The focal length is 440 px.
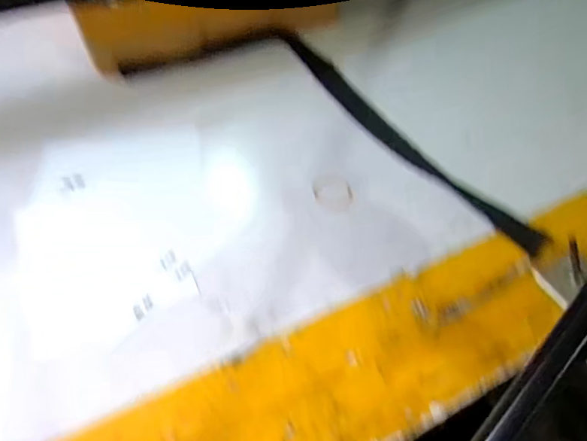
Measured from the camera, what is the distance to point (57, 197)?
0.461 metres

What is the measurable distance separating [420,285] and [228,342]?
16.8 centimetres

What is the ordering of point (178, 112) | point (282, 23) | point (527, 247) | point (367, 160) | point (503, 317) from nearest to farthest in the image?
1. point (503, 317)
2. point (527, 247)
3. point (367, 160)
4. point (178, 112)
5. point (282, 23)

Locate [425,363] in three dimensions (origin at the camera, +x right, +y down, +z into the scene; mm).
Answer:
(102, 110, 335)

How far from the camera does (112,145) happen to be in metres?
0.508

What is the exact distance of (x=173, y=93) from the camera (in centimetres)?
56.7

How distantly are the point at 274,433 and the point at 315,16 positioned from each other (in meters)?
0.562

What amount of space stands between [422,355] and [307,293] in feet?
0.345

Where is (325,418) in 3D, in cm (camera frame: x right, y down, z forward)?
(2.3, 14.0, 31.4)

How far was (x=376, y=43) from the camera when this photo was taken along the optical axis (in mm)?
623

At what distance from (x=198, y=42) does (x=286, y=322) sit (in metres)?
0.401

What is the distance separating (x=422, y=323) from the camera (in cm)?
35.7

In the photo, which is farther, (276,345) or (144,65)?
(144,65)

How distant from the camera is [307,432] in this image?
1.016 feet

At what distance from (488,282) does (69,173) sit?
42.6 cm

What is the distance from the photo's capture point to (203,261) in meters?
0.405

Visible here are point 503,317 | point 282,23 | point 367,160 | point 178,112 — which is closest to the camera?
point 503,317

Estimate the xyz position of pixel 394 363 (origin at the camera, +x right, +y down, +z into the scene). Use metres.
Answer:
(0.077, 0.110, 0.335)

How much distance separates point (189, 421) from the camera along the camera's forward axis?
1.046 feet

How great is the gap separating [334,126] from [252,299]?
9.51 inches

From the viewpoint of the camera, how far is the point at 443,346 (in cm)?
34.3

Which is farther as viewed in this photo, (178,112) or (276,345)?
(178,112)

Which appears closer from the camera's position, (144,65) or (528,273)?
(528,273)
